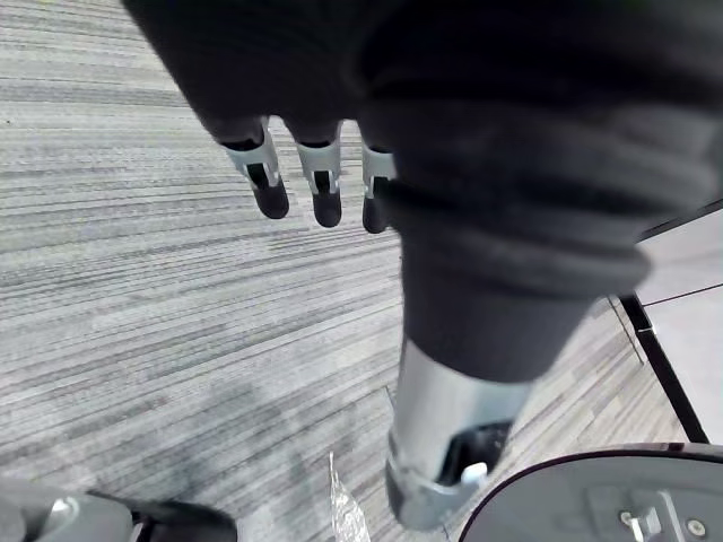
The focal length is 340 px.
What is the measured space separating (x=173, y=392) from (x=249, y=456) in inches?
4.94

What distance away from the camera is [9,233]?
0.399 m

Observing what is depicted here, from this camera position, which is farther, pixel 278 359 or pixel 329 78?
pixel 278 359

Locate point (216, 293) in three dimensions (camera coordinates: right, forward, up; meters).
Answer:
(-0.219, 0.485, -0.016)

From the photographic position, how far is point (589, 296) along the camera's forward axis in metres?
0.064

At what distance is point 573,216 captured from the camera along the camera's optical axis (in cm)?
5.6

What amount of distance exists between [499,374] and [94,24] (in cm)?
76.7

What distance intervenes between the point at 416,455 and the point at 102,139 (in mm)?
603

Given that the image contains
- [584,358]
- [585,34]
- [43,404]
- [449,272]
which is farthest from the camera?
[584,358]

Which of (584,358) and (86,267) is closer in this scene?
(86,267)

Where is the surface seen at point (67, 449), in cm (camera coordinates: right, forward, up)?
(-32.6, 36.5, -18.1)

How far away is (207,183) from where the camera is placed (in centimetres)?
53.1

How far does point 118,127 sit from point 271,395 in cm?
44.6

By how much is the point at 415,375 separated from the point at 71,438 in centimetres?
46.8

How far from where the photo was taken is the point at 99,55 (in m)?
0.512

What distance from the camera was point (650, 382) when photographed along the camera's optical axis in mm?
994

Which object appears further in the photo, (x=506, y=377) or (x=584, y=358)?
(x=584, y=358)

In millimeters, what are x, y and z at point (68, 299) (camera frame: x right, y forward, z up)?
(-358, 405, -21)

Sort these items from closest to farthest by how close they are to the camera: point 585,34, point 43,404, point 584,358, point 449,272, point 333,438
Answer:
point 585,34
point 449,272
point 43,404
point 333,438
point 584,358

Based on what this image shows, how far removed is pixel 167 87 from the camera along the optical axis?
0.551 metres

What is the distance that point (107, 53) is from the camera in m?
0.520

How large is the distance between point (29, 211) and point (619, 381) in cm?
125.0

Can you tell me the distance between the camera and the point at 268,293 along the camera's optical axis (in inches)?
20.51
